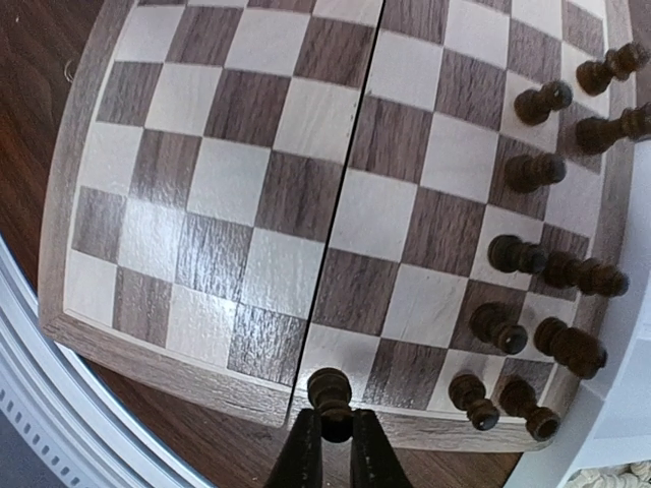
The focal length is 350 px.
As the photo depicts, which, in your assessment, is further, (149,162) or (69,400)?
(69,400)

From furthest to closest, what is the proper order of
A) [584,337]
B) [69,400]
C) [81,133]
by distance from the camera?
[69,400] > [81,133] > [584,337]

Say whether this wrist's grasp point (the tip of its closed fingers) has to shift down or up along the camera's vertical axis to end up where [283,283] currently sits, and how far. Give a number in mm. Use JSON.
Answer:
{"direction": "up", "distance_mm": 38}

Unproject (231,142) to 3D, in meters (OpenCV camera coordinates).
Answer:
(-0.039, -0.039, 0.128)

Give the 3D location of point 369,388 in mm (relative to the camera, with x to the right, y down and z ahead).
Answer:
(16, 61, 134)

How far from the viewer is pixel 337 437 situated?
0.278 feet

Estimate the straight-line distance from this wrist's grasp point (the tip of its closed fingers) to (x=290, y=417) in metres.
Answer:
0.053

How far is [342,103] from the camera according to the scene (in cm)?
12.6

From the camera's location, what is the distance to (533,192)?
0.128 metres

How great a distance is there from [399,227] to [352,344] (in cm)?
4.9

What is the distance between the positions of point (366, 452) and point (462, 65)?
0.142 meters

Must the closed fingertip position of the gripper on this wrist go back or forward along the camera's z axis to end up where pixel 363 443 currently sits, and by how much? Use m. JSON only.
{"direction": "back", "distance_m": 0.020}

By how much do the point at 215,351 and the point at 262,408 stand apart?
32 millimetres

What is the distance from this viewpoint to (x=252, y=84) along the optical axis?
0.126 meters

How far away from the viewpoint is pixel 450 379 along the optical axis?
0.134 meters

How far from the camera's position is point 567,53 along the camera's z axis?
12.3 cm

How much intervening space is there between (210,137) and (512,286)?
13.8 cm

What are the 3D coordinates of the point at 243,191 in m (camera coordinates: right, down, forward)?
(-0.033, -0.019, 0.129)

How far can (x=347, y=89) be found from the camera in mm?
126

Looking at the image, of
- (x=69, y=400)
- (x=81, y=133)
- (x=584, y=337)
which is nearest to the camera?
(x=584, y=337)

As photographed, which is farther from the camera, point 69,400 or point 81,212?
point 69,400

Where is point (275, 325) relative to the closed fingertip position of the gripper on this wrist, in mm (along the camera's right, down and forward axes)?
(-23, -21, 41)

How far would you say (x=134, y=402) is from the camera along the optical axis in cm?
16.4

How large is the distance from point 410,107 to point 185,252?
107mm

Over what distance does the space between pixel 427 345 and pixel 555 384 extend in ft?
0.253

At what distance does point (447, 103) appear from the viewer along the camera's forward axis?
12.6 cm

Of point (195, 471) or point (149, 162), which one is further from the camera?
point (195, 471)
